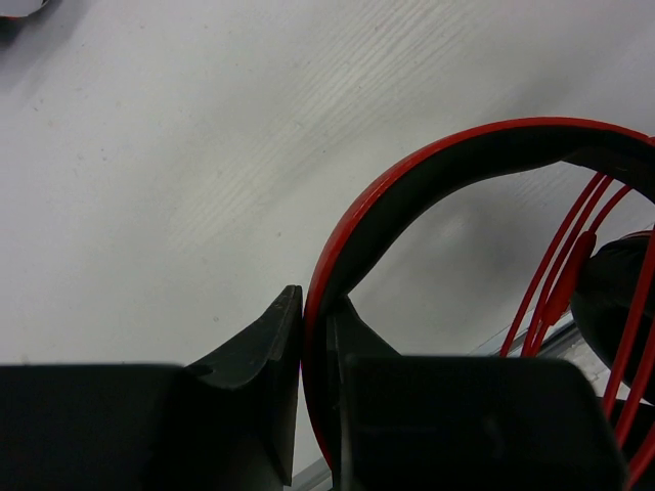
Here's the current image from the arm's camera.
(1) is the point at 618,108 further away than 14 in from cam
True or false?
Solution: false
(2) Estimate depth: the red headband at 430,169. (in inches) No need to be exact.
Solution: 5 in
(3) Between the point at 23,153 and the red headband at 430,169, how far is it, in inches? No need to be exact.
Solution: 12 in
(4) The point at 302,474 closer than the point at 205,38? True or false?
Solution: false
